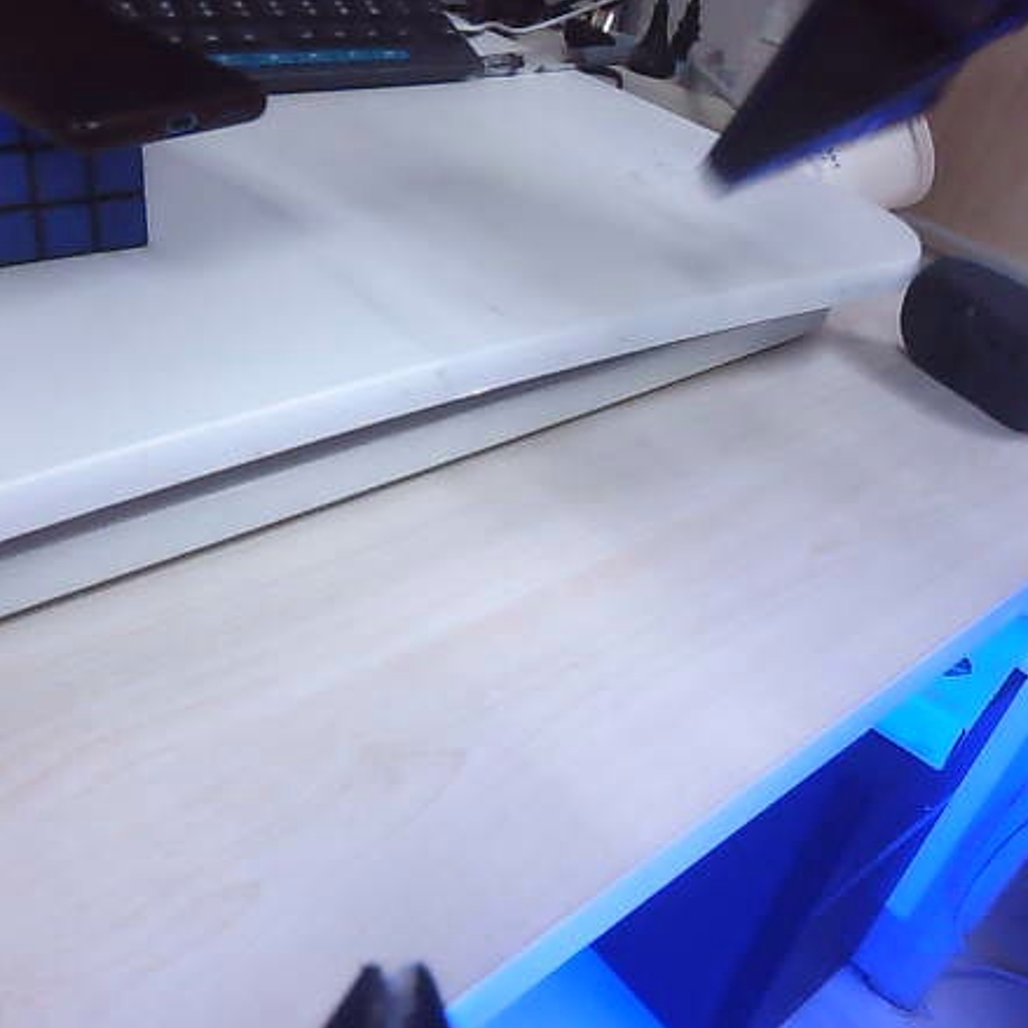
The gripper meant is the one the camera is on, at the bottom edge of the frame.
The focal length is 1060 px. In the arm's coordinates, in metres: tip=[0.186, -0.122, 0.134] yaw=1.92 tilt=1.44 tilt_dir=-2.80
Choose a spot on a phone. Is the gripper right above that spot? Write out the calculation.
Phone: pixel (66, 55)
Where the gripper would land: below the image
Gap right in the image: about -0.130 m
Gap up in the image: about 0.300 m
Image right, in the arm's axes = (cos(yaw), sin(yaw)) = (cos(1.92), sin(1.92)) = (-0.342, 0.940)
Image up, in the arm's axes = (-sin(yaw), cos(yaw)) = (-0.940, -0.342)
Move = gap right * image right + gap up * image up = -0.130 * (-0.342, 0.940) + 0.300 * (-0.940, -0.342) = (-0.238, -0.225) m
Target = tip + move = (0.186, -0.122) + (-0.238, -0.225) = (-0.052, -0.347) m
Length of the move = sqrt((-0.238)^2 + (-0.225)^2) = 0.328 m
Lined up (within 0.02 m)? 0.328 >= 0.02, so no
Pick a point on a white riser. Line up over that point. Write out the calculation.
White riser: pixel (441, 258)
Where the gripper would land: below the image
Gap right in the image: about -0.012 m
Gap up in the image: about 0.349 m
Image right, in the arm's axes = (cos(yaw), sin(yaw)) = (cos(1.92), sin(1.92)) = (-0.342, 0.940)
Image up, in the arm's axes = (-sin(yaw), cos(yaw)) = (-0.940, -0.342)
Move = gap right * image right + gap up * image up = -0.012 * (-0.342, 0.940) + 0.349 * (-0.940, -0.342) = (-0.324, -0.131) m
Target = tip + move = (0.186, -0.122) + (-0.324, -0.131) = (-0.138, -0.253) m
Length of the move = sqrt((-0.324)^2 + (-0.131)^2) = 0.349 m
Lined up already (within 0.02 m)? 0.349 >= 0.02, so no
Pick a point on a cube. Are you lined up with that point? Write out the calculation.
Cube: pixel (29, 188)
Where the gripper would land: below the image
Gap right in the image: about -0.146 m
Gap up in the image: about 0.297 m
Image right, in the arm's axes = (cos(yaw), sin(yaw)) = (cos(1.92), sin(1.92)) = (-0.342, 0.940)
Image up, in the arm's axes = (-sin(yaw), cos(yaw)) = (-0.940, -0.342)
Move = gap right * image right + gap up * image up = -0.146 * (-0.342, 0.940) + 0.297 * (-0.940, -0.342) = (-0.229, -0.239) m
Target = tip + move = (0.186, -0.122) + (-0.229, -0.239) = (-0.043, -0.361) m
Length of the move = sqrt((-0.229)^2 + (-0.239)^2) = 0.331 m
Lined up (within 0.02 m)? 0.331 >= 0.02, so no
